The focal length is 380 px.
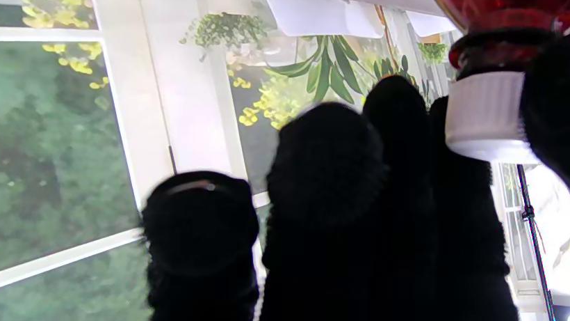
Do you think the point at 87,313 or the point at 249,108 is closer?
the point at 87,313

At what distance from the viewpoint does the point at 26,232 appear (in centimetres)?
38.8

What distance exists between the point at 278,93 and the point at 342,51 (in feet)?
0.556

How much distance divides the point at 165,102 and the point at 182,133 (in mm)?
40

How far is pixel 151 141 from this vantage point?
1.495ft

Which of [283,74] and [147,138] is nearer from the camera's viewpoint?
[147,138]

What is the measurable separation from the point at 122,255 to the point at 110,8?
0.848 feet

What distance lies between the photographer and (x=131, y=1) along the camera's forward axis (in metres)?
0.445

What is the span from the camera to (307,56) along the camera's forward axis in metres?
0.602

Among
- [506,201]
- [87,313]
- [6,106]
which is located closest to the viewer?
[6,106]

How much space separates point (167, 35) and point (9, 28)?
14.0cm

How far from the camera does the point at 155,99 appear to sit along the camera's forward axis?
458mm

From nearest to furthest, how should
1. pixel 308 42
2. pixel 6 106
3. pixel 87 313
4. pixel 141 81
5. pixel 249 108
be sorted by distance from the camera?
1. pixel 6 106
2. pixel 87 313
3. pixel 141 81
4. pixel 249 108
5. pixel 308 42

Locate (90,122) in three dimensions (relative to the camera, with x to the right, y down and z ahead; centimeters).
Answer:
(-19.0, -3.8, 41.9)

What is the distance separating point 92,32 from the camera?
42.3 cm

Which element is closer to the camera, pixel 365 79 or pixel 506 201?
pixel 365 79

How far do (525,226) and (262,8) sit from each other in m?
1.048

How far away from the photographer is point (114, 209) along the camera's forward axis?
1.416 feet

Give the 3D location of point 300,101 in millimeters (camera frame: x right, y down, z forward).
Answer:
(27, -92, 595)

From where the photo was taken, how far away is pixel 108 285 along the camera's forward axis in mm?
427

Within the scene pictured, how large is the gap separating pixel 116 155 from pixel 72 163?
3.9 centimetres

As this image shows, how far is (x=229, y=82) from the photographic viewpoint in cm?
51.6

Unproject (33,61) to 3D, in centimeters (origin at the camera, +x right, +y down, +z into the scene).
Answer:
(-22.8, -9.2, 39.4)
